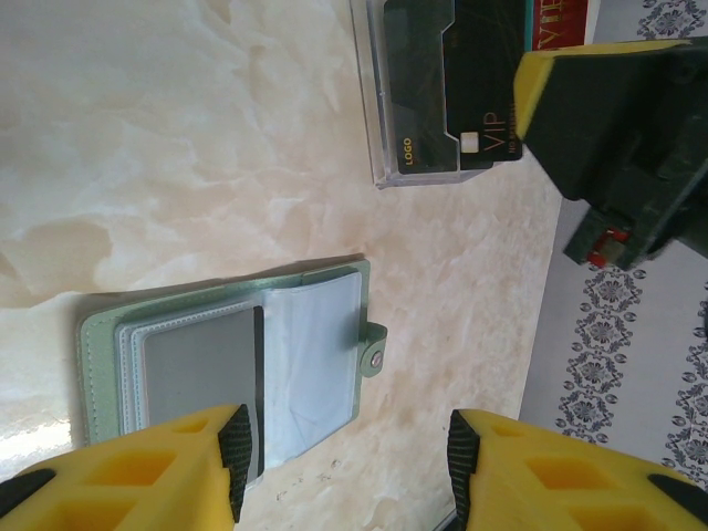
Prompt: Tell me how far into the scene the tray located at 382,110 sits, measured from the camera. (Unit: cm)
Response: around 24.2 centimetres

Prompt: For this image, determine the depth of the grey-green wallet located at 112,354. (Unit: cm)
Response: around 14.8 centimetres

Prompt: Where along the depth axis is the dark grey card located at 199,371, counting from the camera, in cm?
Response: around 16.9 centimetres

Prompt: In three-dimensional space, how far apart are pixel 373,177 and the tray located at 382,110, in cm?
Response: around 3.7 centimetres

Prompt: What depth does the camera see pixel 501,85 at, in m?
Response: around 0.220 metres

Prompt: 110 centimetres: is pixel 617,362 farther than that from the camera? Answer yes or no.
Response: no

